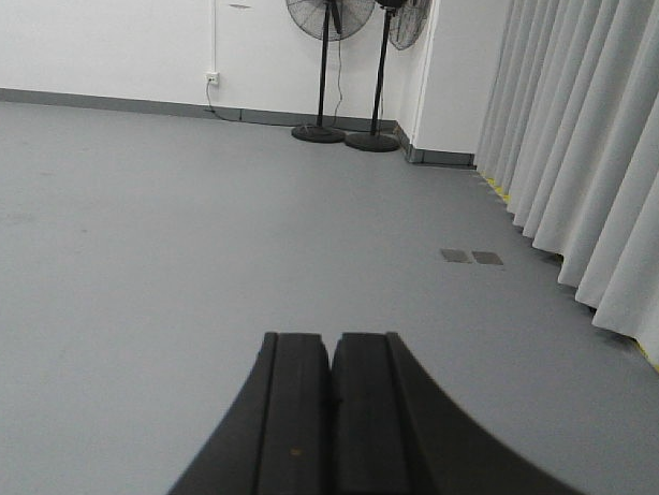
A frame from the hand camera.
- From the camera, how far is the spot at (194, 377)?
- 145.8 cm
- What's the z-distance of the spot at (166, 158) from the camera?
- 307.9 cm
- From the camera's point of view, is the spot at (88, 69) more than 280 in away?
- No
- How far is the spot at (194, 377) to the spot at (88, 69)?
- 320.8 cm
